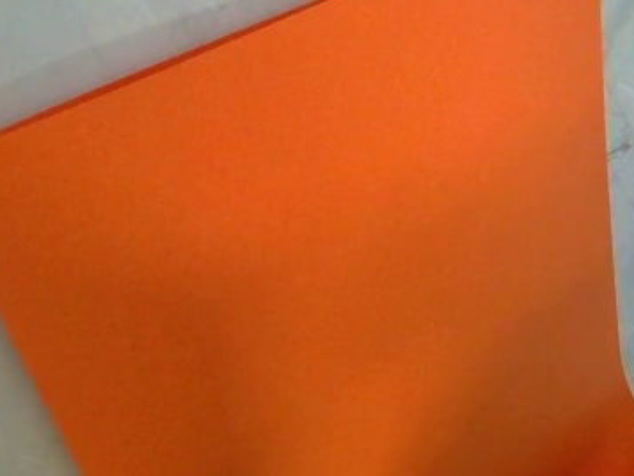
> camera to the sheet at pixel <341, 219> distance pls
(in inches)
3.7 inches
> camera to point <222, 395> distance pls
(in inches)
3.5 inches
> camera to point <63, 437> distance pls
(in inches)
3.0 inches
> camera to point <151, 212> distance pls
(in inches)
3.1 inches
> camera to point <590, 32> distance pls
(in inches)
4.6 inches
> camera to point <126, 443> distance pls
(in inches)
3.2 inches
